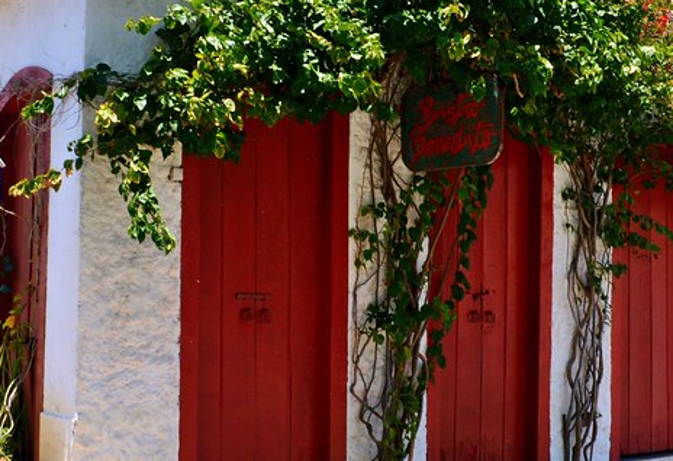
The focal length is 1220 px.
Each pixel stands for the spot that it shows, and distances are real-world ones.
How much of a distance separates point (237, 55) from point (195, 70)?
31 cm

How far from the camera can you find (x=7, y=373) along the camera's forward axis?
7.91 m

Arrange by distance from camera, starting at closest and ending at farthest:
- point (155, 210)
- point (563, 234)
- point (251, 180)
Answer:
point (155, 210) < point (251, 180) < point (563, 234)

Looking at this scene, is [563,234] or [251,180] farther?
[563,234]

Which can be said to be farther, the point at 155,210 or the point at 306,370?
the point at 306,370

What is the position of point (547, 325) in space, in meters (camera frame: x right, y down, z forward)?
(1.53, 0.69, 8.86)

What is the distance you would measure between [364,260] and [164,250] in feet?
5.96

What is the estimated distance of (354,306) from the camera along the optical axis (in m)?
7.84

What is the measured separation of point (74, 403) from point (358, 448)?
1891 mm

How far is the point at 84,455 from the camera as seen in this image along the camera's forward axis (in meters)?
6.91

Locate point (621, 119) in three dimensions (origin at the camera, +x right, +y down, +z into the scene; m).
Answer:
(2.00, -0.78, 8.46)

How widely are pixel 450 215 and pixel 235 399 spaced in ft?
6.46

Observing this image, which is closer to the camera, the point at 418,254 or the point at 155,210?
the point at 155,210

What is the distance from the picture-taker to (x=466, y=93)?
7.48 metres

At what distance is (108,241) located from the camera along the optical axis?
704 centimetres

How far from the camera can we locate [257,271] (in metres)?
7.59

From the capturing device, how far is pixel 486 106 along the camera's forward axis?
7421 millimetres

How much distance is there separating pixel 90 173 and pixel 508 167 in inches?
125

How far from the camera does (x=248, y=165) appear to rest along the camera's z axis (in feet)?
24.7

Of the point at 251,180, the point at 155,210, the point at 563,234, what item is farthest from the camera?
the point at 563,234

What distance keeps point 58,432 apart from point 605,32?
158 inches

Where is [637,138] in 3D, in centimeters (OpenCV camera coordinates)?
(229, -70, 919)

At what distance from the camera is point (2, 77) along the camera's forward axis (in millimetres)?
8426
